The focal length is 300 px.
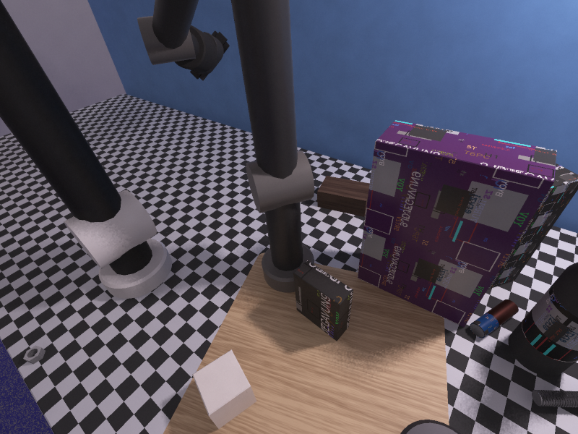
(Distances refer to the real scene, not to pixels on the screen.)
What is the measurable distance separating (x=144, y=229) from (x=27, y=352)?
0.226 meters

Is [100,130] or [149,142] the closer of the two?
[149,142]

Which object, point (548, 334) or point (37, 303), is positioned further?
point (37, 303)

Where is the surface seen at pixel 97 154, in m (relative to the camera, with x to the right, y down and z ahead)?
(-0.556, -0.181, 0.873)

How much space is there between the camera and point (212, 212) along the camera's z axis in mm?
638

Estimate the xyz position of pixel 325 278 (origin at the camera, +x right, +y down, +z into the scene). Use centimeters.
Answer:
(4.6, 7.7, 38.1)

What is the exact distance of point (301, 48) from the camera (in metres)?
0.669

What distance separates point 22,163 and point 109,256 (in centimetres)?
70.0

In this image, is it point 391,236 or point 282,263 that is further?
point 282,263

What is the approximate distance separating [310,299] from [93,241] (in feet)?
0.985

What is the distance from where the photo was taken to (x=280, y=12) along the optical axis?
250mm

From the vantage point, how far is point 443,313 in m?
0.420

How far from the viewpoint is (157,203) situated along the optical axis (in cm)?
67.4

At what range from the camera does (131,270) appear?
0.475 metres

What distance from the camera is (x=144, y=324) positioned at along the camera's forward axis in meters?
0.450

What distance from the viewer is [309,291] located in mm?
388

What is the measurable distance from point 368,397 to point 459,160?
0.285 metres
